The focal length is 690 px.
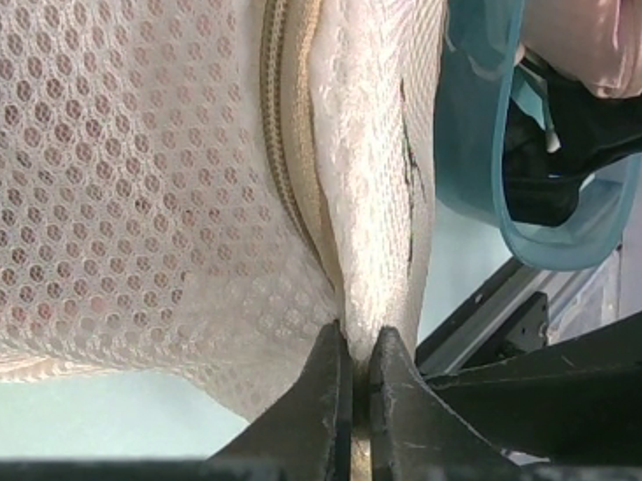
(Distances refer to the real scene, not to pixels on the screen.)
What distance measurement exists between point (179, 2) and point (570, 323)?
0.63 metres

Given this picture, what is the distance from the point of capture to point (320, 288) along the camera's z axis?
0.474 ft

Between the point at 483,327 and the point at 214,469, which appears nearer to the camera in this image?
the point at 214,469

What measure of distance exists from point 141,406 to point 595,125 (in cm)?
30.8

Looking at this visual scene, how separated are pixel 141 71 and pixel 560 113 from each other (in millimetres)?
340

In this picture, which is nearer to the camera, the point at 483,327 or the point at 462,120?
the point at 462,120

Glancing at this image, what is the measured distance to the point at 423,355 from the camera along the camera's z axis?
0.49 m

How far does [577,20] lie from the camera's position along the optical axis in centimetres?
35.8

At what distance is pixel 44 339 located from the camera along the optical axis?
0.16 metres

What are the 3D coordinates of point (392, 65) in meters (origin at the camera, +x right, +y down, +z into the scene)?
(0.015, -0.035, 0.140)

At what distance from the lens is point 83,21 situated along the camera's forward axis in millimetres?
144

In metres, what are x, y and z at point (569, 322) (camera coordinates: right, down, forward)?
(0.255, 0.084, 0.684)

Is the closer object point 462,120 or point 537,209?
point 462,120

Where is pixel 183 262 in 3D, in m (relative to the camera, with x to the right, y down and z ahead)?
(-0.030, 0.005, 0.155)

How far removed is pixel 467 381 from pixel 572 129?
254 millimetres

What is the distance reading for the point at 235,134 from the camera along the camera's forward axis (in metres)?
0.14

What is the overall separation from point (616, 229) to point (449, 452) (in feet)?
1.61

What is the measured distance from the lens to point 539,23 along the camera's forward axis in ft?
1.22

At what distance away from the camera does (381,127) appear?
0.444 ft

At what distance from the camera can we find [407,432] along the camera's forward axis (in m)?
0.09

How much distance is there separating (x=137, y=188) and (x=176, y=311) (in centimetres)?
3.0

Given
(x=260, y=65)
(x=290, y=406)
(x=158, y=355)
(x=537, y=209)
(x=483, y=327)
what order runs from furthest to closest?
(x=483, y=327)
(x=537, y=209)
(x=158, y=355)
(x=260, y=65)
(x=290, y=406)

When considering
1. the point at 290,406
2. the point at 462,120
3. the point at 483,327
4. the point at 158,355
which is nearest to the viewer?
the point at 290,406
